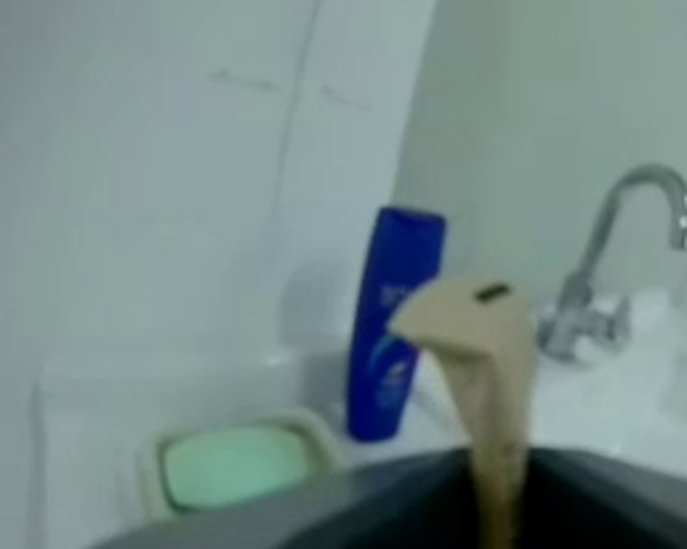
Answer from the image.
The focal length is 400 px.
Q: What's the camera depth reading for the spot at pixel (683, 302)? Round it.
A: 120 cm.
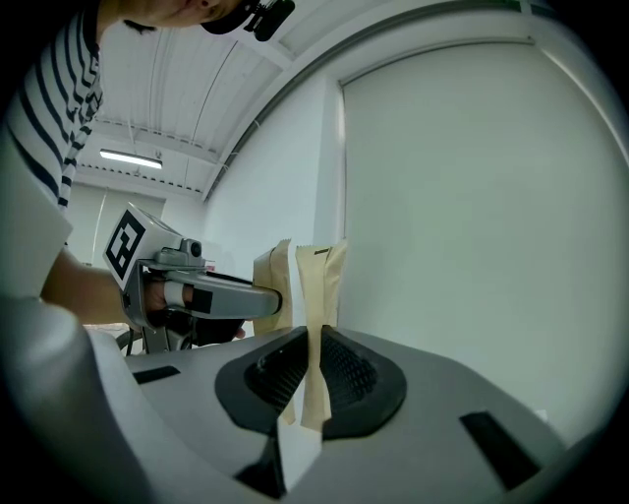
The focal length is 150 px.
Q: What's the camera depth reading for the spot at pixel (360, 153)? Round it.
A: 62 cm.
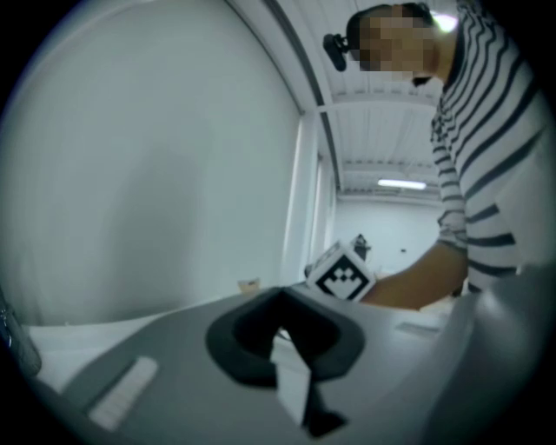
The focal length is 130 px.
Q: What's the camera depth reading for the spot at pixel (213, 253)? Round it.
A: 51 cm.
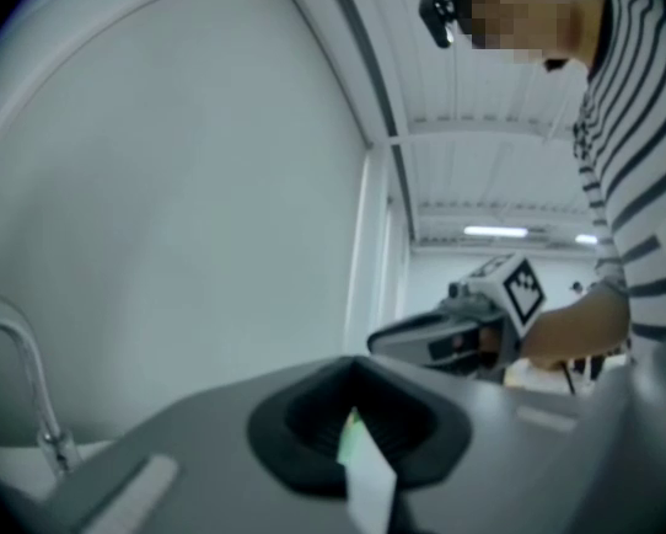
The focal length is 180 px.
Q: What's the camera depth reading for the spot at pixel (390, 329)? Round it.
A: 20 cm.
